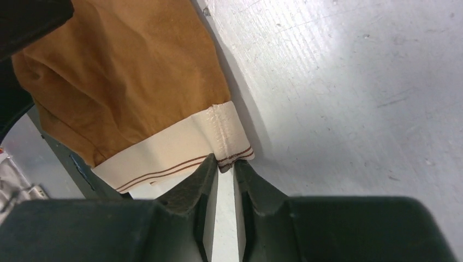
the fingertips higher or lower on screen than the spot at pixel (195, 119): Lower
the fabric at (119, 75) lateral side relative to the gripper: Left
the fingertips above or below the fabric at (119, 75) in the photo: Below
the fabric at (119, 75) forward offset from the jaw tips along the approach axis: 2.1 inches
